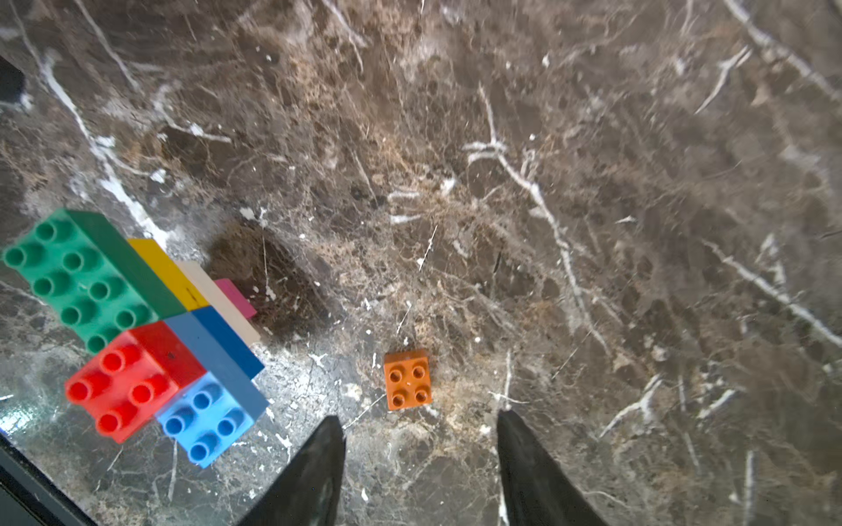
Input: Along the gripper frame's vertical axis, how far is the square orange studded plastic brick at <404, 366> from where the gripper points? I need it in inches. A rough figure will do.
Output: 3 in down.
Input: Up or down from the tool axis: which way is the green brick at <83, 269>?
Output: Up.
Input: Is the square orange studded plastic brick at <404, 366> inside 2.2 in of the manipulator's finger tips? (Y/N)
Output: N.
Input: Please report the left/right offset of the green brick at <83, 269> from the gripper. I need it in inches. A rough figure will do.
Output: 6 in left.
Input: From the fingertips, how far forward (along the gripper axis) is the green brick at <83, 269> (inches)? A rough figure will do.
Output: 2 in.
